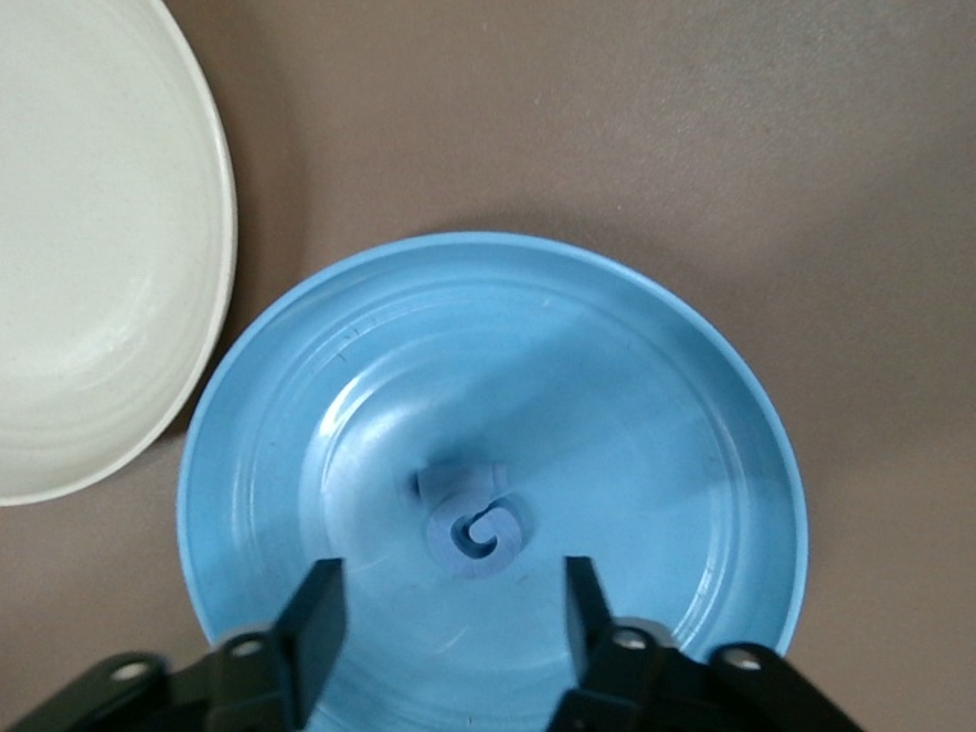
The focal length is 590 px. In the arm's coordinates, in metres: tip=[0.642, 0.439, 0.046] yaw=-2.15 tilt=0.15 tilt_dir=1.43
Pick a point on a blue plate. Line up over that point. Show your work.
Blue plate: pixel (523, 354)
Where the gripper would land: (471, 530)
Error right in the image ≈ 0.017 m
Error up in the image ≈ 0.058 m
Image right, in the arm's axes = (cos(yaw), sin(yaw)) = (cos(-2.15), sin(-2.15)) = (-0.547, -0.837)
Image up, in the arm's axes = (-sin(yaw), cos(yaw)) = (0.837, -0.547)
Move = error right · image right + error up · image up = 0.017 · (-0.547, -0.837) + 0.058 · (0.837, -0.547) = (0.039, -0.046) m
New position = tip + move = (0.642, 0.439) + (0.039, -0.046) = (0.681, 0.393) m
Length of the move = √(0.039² + (-0.046)²) = 0.060 m
Lined up before the move (within 0.02 m)? 0.060 ≥ 0.02, so no
